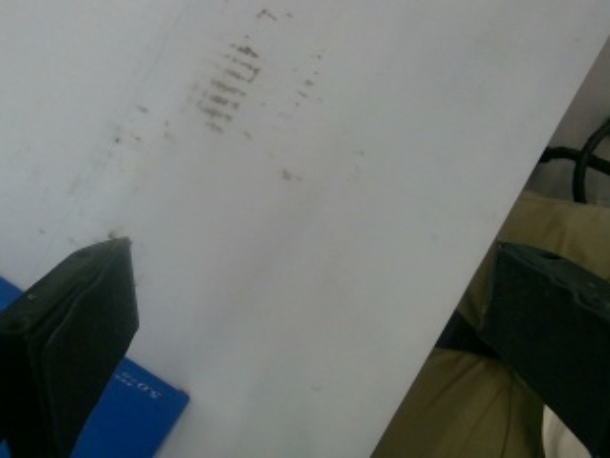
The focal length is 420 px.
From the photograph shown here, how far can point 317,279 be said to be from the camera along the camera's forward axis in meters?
0.320

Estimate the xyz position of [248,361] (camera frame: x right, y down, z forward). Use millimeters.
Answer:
(-44, 101, 314)

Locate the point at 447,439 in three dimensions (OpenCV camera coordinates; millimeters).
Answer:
(147, 221, 446)

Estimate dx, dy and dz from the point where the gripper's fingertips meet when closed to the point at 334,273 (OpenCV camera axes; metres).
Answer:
(0.023, 0.027, 0.208)

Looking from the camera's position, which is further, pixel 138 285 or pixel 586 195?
pixel 586 195

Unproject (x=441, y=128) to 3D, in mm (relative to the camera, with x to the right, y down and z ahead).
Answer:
(105, -78, 331)

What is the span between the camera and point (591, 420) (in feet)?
0.234

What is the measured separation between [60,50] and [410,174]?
0.978ft

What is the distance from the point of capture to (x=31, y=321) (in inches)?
2.36

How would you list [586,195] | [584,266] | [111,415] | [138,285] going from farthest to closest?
[586,195] > [584,266] > [138,285] > [111,415]

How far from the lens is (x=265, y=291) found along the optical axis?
0.317m

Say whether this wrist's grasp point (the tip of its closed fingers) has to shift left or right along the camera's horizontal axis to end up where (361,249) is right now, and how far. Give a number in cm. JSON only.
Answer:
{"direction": "right", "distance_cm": 4.3}

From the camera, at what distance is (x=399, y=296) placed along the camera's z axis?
32.4cm

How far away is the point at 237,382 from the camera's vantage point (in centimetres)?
31.3

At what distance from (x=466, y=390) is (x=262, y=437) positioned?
262 millimetres

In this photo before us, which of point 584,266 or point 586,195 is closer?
point 584,266

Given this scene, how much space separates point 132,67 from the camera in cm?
31.9

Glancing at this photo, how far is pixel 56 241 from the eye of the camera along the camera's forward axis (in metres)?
0.310

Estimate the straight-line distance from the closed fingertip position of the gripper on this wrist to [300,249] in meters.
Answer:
0.207

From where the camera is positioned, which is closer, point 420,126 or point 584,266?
point 420,126

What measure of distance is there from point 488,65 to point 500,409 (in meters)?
0.349

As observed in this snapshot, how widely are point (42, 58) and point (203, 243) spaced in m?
0.201

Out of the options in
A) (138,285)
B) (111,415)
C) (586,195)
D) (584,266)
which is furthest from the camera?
(586,195)

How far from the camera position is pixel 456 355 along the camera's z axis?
0.497m

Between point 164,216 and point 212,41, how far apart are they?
14.5 centimetres

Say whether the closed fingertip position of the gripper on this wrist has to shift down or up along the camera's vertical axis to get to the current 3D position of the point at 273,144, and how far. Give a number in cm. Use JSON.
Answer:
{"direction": "up", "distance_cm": 7.4}

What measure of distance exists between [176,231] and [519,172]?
0.269 m
